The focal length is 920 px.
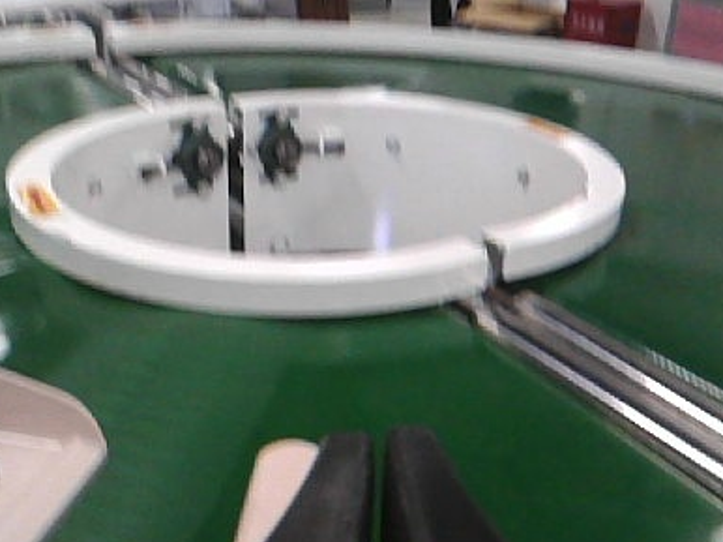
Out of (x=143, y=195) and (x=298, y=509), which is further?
(x=143, y=195)

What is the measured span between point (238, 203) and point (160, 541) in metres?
0.777

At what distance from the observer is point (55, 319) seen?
71.6 centimetres

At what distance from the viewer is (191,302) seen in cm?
73.0

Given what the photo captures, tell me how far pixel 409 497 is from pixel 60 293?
0.702 m

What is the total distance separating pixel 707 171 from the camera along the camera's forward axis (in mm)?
1132

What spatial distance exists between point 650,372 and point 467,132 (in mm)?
585

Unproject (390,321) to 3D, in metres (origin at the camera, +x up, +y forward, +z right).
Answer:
(-0.040, 0.731, 0.023)

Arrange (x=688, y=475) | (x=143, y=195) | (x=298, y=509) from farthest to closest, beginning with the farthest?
(x=143, y=195) → (x=688, y=475) → (x=298, y=509)

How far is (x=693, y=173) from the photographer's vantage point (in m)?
1.131

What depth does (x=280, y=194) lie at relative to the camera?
4.111 ft

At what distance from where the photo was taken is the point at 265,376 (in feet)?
2.133

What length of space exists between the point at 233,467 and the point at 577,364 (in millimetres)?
273

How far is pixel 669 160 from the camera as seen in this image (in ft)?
3.866

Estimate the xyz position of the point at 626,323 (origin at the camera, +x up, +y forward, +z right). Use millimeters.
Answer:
(-43, 749, 214)

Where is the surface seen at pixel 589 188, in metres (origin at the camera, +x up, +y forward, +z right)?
(0.083, 0.930, 0.229)

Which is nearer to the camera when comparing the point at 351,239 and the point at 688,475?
the point at 688,475

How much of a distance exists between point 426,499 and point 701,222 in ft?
3.100

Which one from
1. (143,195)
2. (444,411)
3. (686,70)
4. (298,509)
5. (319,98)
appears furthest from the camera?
(686,70)

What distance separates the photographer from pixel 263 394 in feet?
2.060

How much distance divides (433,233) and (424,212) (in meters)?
0.031

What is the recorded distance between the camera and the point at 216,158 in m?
1.161

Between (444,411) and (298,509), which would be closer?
(298,509)
